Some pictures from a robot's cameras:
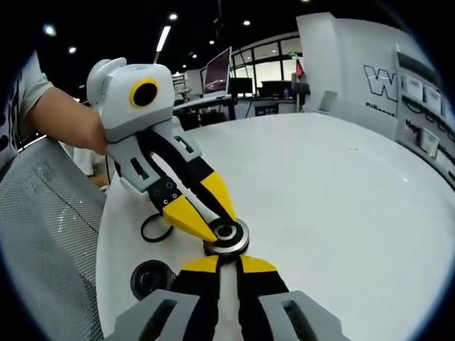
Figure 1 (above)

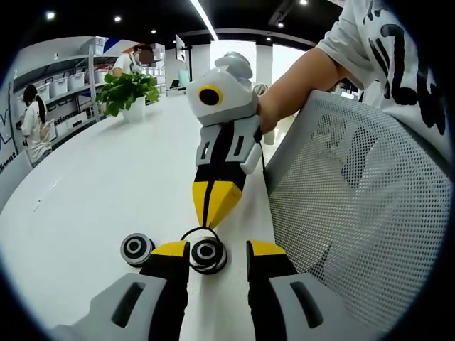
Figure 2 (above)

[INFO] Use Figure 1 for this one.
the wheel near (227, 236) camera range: 12.0 cm.
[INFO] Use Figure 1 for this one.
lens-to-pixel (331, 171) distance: 22.0 cm.
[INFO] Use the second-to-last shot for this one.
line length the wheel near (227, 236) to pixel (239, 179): 11.7 cm.
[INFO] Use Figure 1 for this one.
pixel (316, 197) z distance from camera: 17.1 cm.
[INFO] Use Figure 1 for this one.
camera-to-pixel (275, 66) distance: 272.8 cm.
